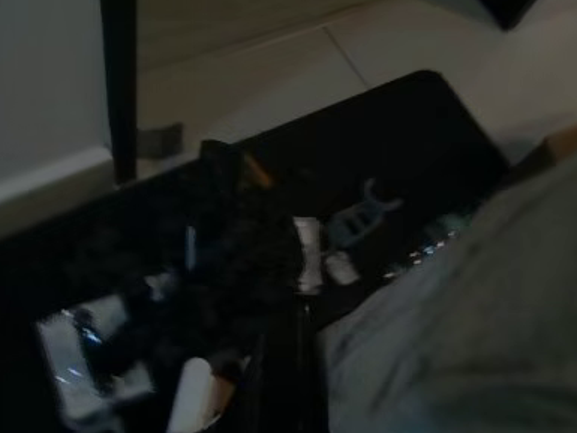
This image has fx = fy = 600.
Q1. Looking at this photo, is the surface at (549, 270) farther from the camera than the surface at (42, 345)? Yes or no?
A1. no

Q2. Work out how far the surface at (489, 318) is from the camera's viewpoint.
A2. 7.0 cm

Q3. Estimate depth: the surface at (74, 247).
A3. 80.0 cm

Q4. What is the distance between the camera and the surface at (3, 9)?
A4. 51.3 cm

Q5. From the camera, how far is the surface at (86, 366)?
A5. 74.4 cm

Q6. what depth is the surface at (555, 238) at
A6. 6.6 cm

